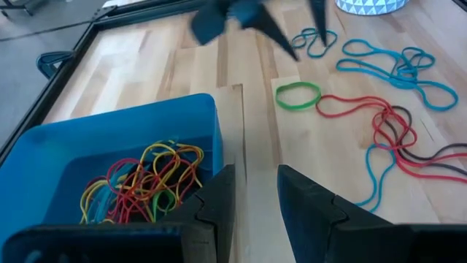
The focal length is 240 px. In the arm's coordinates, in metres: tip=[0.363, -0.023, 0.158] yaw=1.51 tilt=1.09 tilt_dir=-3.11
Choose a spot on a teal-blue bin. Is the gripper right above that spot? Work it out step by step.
Teal-blue bin: pixel (66, 152)
Spot straight below the gripper: (274, 260)
Error right in the picture ~ -0.277 m
Error up in the picture ~ 0.144 m
Picture right, in the arm's axes = (cos(yaw), sin(yaw)) = (cos(1.51), sin(1.51)) = (0.061, 0.998)
Picture up, in the arm's axes = (-sin(yaw), cos(yaw)) = (-0.998, 0.061)
Move = error right * picture right + error up * picture up = -0.277 * (0.061, 0.998) + 0.144 * (-0.998, 0.061) = (-0.161, -0.268) m
Goal = tip + move = (0.363, -0.023) + (-0.161, -0.268) = (0.202, -0.291) m
Length of the move = sqrt((-0.161)**2 + (-0.268)**2) = 0.313 m
Lined up (within 0.02 m)? 0.313 >= 0.02, so no
